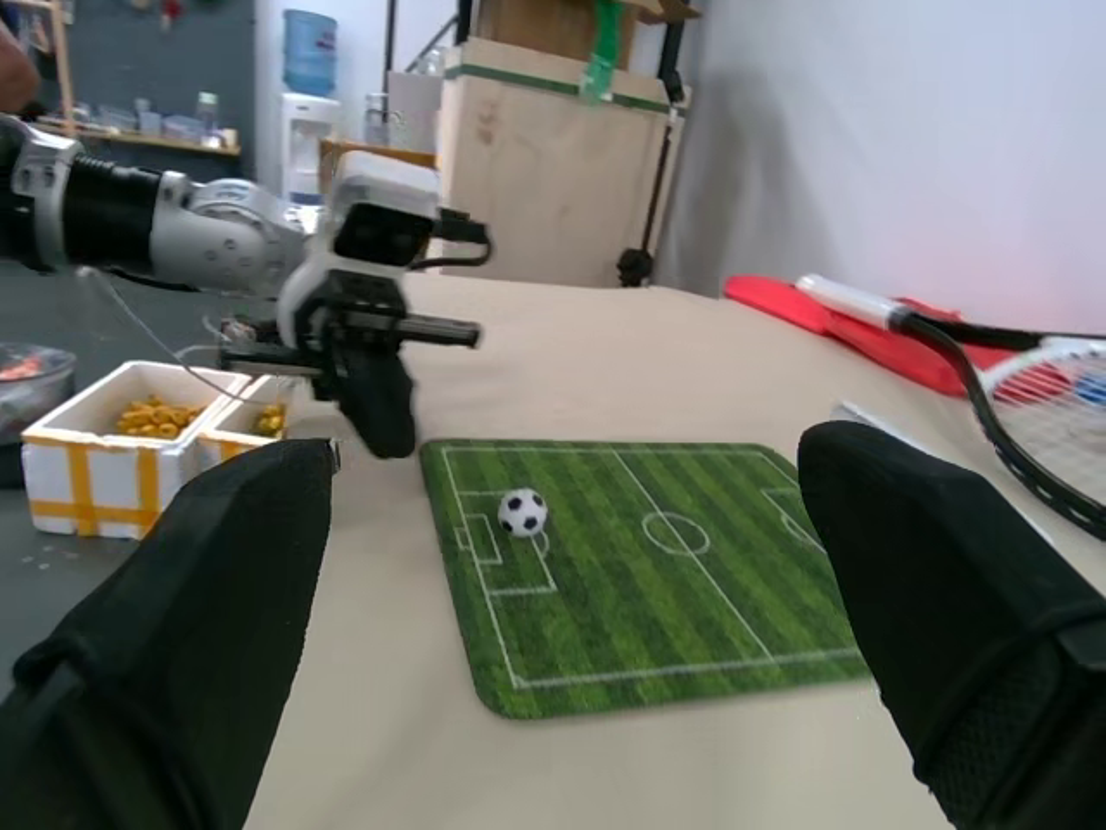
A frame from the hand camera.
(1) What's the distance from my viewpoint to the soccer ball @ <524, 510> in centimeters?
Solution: 30.2
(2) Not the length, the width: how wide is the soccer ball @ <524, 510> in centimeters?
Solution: 2.2
